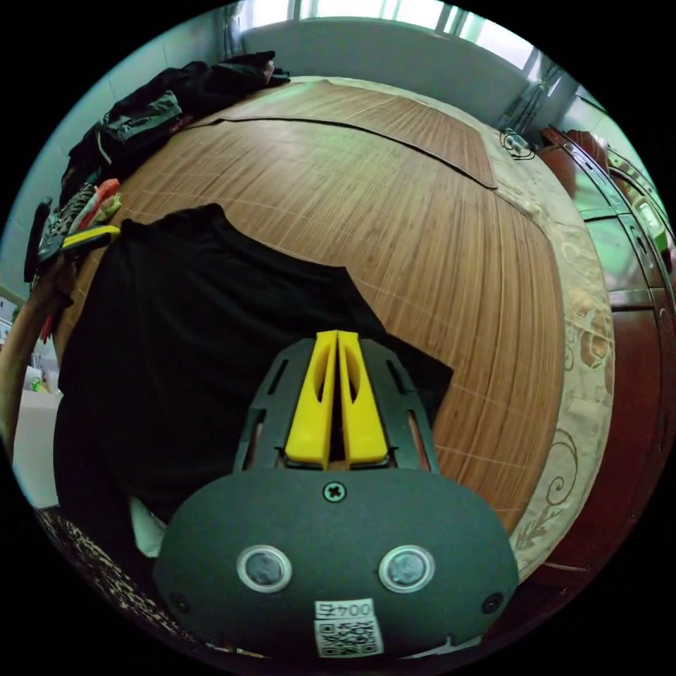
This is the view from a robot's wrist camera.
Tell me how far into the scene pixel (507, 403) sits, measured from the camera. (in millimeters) 188 mm
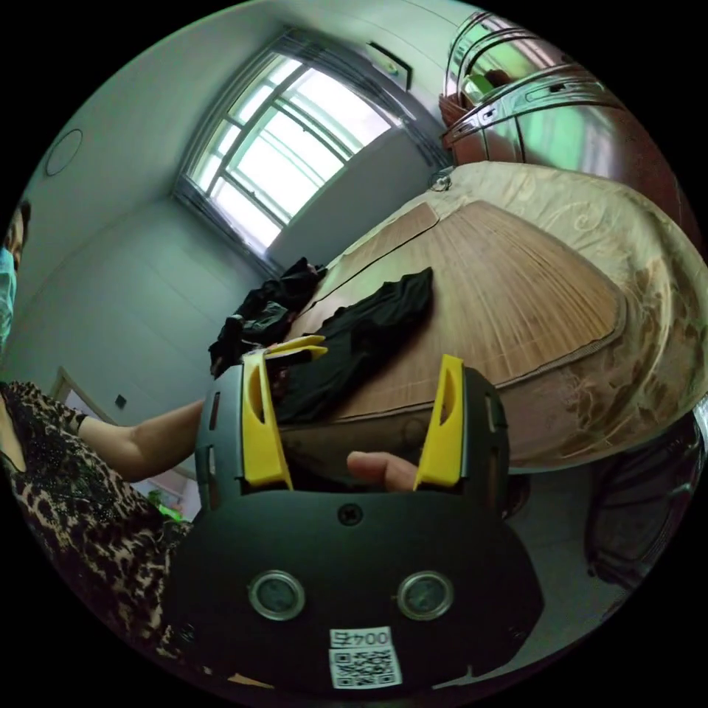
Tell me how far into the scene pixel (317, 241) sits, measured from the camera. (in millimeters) 2297 mm
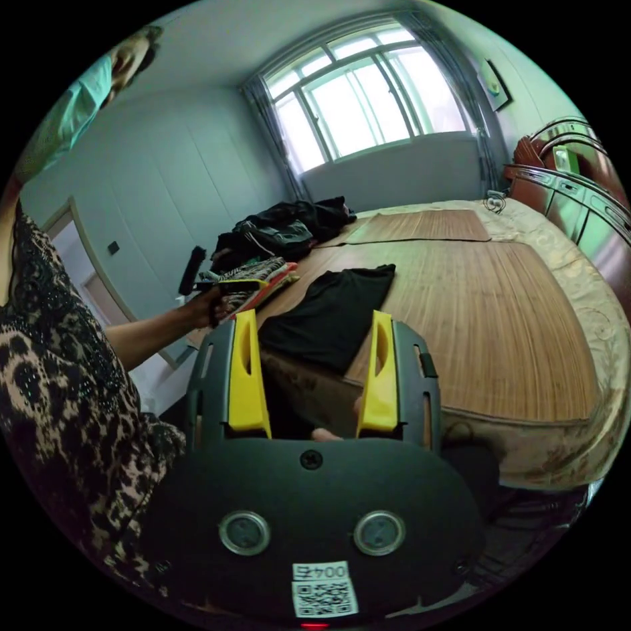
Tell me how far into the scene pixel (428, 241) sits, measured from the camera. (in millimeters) 709 mm
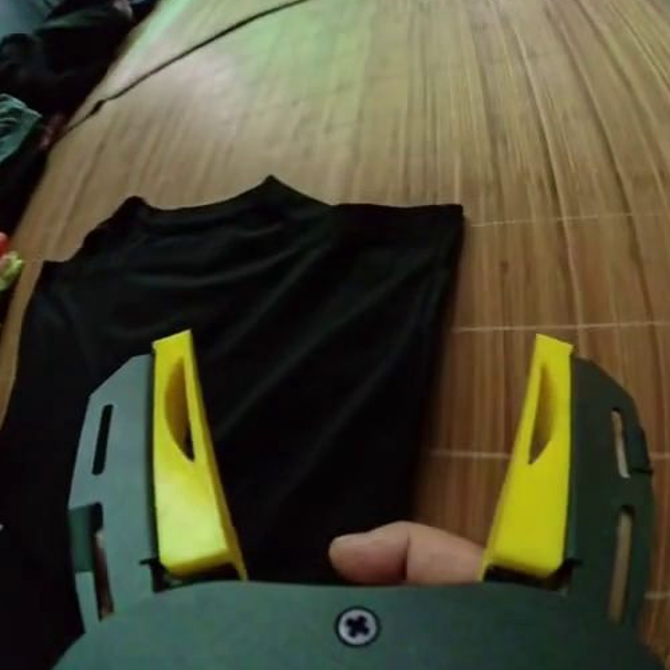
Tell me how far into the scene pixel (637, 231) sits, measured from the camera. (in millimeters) 168 mm
